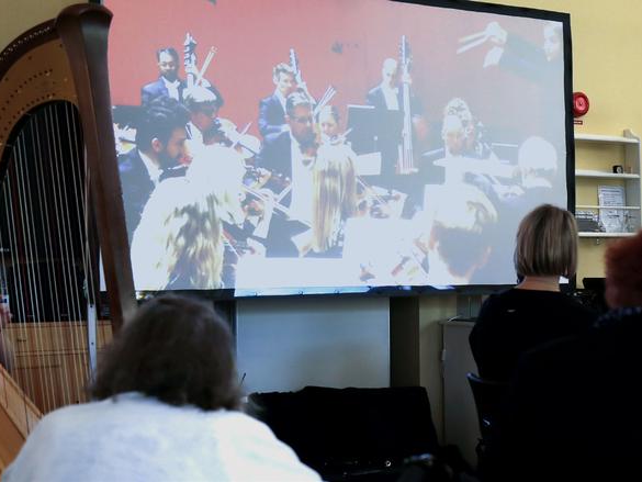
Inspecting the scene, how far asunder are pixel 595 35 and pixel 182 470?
16.8ft

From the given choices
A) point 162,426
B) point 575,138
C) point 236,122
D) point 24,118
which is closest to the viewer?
point 162,426

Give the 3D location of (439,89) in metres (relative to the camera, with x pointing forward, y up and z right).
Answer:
(5.01, 0.81, 0.63)

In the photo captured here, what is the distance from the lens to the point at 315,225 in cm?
470

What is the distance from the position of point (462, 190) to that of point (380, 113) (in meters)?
0.62

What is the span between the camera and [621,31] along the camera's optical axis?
19.0ft

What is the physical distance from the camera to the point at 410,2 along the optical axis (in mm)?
4958

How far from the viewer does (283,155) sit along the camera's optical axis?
4.66m

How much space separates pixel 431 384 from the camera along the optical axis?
203 inches

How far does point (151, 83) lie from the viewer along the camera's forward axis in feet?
14.4

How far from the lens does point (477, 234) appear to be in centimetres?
506

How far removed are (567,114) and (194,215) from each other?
2264mm

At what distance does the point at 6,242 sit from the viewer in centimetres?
262

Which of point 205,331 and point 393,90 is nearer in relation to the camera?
point 205,331

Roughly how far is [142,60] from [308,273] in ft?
4.18

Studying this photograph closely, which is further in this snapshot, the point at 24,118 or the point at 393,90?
the point at 393,90

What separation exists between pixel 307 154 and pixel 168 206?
0.75m

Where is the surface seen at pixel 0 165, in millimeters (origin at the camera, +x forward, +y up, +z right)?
(2275, 178, -749)

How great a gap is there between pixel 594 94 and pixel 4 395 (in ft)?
14.3

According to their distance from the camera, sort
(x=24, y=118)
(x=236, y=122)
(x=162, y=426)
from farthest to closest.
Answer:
(x=236, y=122) → (x=24, y=118) → (x=162, y=426)

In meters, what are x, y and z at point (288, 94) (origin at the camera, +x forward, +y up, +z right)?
(4.67, 0.72, -0.16)

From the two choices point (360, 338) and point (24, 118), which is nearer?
point (24, 118)

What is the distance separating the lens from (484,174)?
5.09 metres
